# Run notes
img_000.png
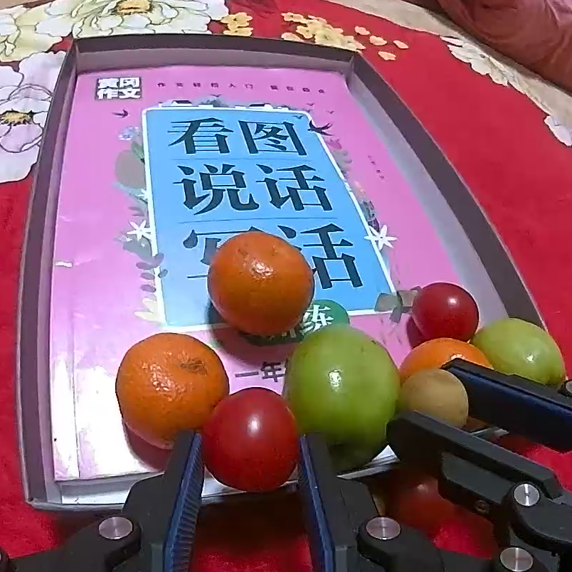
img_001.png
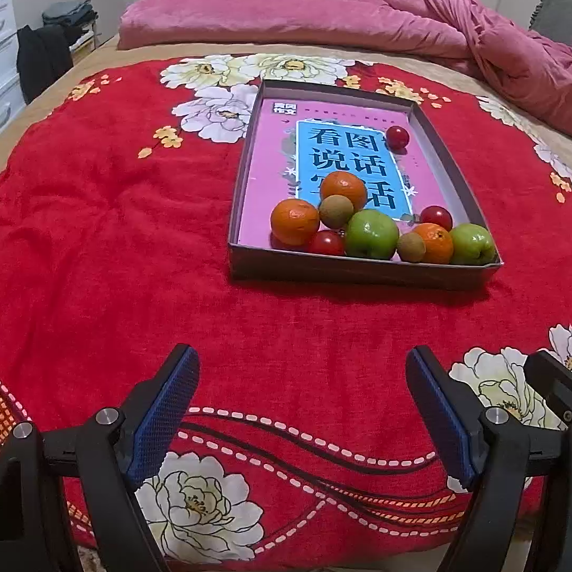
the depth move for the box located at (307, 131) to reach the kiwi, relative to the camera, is closer
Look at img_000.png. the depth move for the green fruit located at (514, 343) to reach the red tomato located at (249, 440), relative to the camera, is closer
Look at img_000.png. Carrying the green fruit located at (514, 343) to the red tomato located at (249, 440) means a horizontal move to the left in the frame.
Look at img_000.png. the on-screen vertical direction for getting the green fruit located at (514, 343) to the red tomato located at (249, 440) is down
